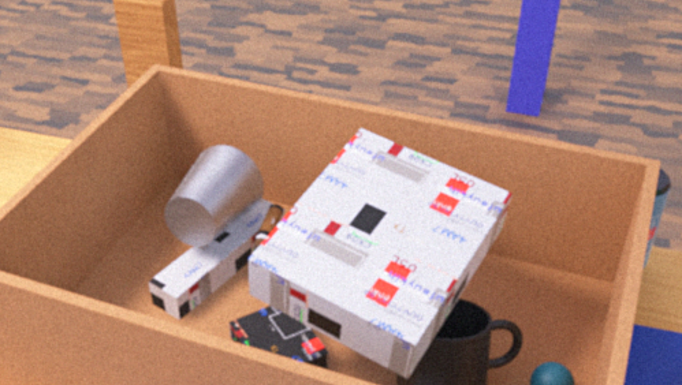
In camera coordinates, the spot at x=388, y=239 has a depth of 82.0 cm.
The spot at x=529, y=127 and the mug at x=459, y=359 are 190.1 cm apart.
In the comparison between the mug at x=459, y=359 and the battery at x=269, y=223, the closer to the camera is the mug.
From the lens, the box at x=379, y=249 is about 81.1 cm away.
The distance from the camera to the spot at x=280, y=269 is 78.6 cm.
